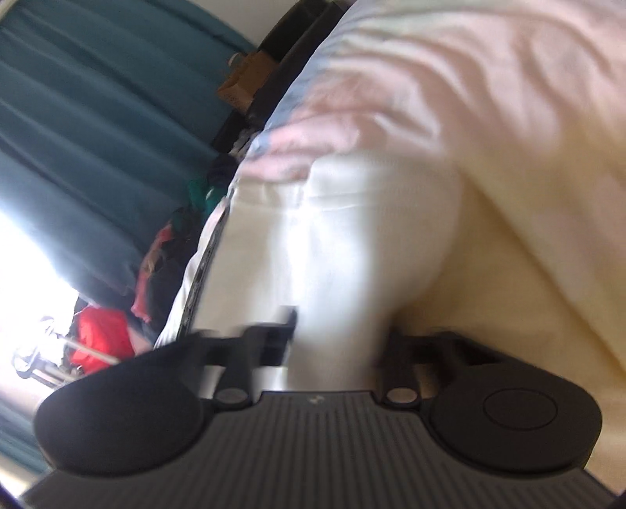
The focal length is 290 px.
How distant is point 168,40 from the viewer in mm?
1118

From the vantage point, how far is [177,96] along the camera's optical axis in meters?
1.216

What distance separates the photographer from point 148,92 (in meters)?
1.133

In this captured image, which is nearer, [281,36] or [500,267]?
[500,267]

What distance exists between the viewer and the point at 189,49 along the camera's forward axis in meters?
1.189

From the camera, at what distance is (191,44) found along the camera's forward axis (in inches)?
46.78

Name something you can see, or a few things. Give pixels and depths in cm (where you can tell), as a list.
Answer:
- bed cover (509, 118): 14.2 cm
- white pants (352, 235)

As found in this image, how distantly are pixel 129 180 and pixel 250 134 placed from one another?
0.648m

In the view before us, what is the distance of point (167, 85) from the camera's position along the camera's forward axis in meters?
1.177

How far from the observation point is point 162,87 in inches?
45.80

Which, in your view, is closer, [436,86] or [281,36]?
[436,86]

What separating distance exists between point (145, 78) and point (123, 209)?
67.4cm

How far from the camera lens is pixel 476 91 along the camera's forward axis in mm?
167

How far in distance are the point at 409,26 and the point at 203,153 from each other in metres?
1.256

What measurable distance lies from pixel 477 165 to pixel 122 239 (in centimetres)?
143.0

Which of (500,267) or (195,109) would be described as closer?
(500,267)

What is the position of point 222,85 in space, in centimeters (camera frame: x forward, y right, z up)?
(129.1, -49.9, 81.6)

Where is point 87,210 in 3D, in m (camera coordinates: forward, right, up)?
(1.048, -1.089, 0.159)
